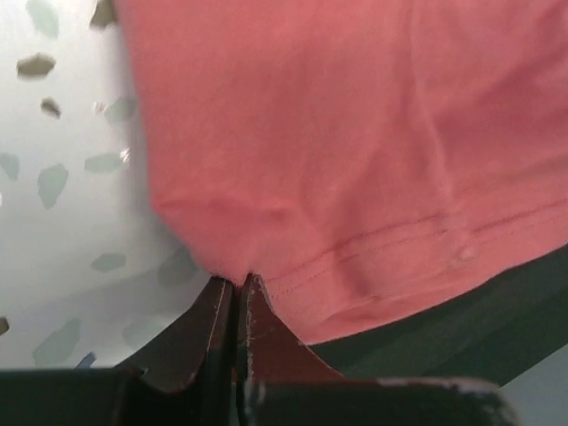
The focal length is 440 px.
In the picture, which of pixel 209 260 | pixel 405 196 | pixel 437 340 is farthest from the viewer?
pixel 437 340

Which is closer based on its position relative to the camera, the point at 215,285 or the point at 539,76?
the point at 215,285

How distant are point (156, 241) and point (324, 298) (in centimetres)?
6.9

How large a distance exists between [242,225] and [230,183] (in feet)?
0.051

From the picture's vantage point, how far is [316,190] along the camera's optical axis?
176mm

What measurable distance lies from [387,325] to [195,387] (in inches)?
7.23

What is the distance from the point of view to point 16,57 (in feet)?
0.406

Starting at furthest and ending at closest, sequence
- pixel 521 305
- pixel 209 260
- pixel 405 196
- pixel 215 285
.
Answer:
pixel 521 305 → pixel 405 196 → pixel 209 260 → pixel 215 285

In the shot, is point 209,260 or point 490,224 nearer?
point 209,260

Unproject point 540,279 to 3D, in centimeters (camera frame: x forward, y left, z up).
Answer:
(28.6, -16.2, -4.2)

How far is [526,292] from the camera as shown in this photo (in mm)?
282

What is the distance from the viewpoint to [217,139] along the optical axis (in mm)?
154

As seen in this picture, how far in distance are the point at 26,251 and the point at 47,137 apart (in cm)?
3.8

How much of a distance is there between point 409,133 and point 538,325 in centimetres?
19.7

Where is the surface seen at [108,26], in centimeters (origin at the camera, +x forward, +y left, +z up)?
(13.3, 5.5, 5.8)

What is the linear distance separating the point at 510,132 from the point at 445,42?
49 millimetres

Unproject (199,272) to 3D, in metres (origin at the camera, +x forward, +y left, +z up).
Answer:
(0.172, 0.033, -0.024)

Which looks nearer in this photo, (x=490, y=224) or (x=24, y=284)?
(x=24, y=284)

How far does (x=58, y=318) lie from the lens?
0.150 m

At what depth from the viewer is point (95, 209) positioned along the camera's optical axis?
0.481 ft

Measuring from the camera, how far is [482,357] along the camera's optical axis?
27.7 cm

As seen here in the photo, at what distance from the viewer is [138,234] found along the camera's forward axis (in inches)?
6.15

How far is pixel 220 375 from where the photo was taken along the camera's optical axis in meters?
0.076
